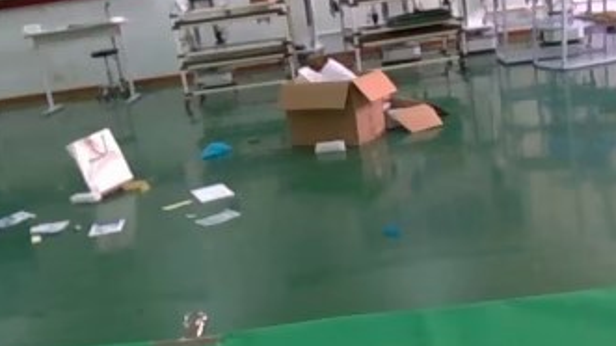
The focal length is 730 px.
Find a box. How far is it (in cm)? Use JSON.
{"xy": [324, 110], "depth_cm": 434.3}
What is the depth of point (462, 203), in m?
3.56
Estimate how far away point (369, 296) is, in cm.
272.9
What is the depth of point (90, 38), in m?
6.48
